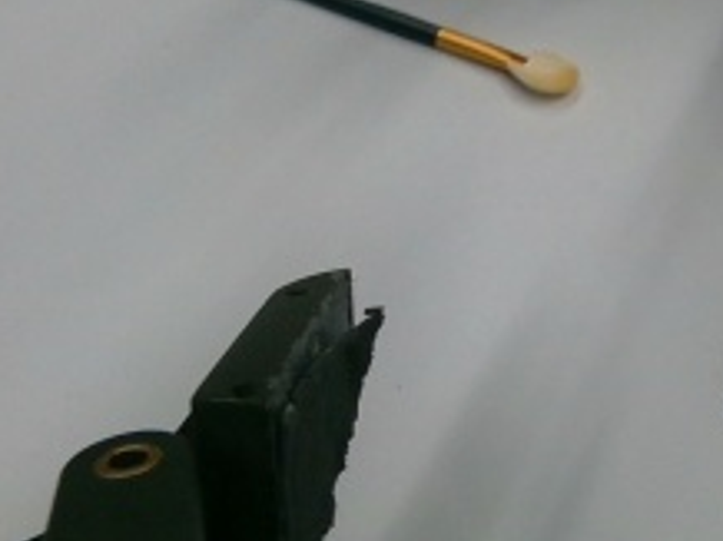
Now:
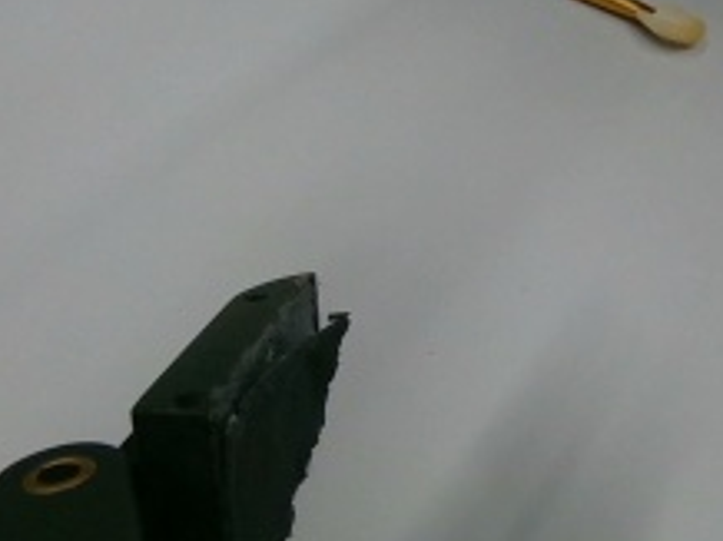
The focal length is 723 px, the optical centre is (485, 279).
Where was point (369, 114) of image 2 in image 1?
[235, 205]
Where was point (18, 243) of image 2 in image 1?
out of view
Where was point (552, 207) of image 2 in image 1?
[427, 288]
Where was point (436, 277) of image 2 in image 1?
hidden
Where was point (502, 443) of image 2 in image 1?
out of view
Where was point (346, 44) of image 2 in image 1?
[208, 128]
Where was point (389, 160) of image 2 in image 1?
[257, 255]
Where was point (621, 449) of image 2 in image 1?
out of view
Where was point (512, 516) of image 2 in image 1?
out of view
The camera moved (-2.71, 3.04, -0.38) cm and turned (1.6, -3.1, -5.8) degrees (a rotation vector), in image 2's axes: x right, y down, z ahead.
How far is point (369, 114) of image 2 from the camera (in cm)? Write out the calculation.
In image 1: (235, 205)
Lens distortion: small
With the camera's turn undone = (235, 205) rotated by (-1.6, 3.1, 5.8) degrees = (286, 204)
Disparity in y = 204 - 114 = 90 px
Pixels from centre = 204 - 279 = -75 px
Depth = (focal length * move down - pixels from centre * move ahead) / disparity = (723 * 3.04 - (-75) * (-0.38)) / 90 = (2197.92 - 28.5) / 90 = 2169.42 / 90 = 24.1 cm
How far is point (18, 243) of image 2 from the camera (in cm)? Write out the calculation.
In image 1: out of view, so can't triangulate
Estimated depth: about 20.4 cm
